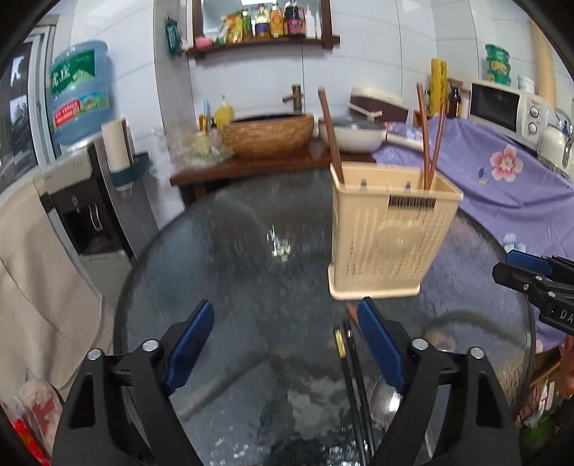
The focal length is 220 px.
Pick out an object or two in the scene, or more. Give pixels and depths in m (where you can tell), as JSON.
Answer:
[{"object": "wooden side table", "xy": [258, 161], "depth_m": 0.774}, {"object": "metal spoon", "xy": [386, 402], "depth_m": 0.152}, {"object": "water dispenser", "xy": [79, 151]}, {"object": "round glass table", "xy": [251, 280]}, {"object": "gold band", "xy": [340, 343]}, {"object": "beige utensil holder", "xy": [384, 233], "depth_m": 0.211}]

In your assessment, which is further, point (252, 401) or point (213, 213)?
point (213, 213)

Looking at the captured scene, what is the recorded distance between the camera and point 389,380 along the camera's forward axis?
0.065 metres

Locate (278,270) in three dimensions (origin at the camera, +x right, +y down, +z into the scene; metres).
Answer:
(-0.013, 0.044, 0.335)

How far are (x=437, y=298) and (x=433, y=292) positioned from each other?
0.037 feet

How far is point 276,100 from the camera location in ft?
3.256

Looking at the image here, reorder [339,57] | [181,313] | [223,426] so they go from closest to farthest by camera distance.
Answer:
[223,426], [181,313], [339,57]

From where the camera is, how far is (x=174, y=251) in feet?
1.254

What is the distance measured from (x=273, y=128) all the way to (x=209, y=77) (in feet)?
2.005

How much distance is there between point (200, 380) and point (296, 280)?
190 mm

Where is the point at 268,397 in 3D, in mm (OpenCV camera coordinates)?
(-19, 160, 184)

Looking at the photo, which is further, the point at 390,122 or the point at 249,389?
the point at 390,122

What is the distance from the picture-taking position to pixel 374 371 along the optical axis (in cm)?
19.5

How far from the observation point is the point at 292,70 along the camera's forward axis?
0.895 meters

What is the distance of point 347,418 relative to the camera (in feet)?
0.520

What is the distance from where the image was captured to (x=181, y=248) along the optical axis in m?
0.389

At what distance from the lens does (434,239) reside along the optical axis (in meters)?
0.211

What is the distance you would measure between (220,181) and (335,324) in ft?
2.494
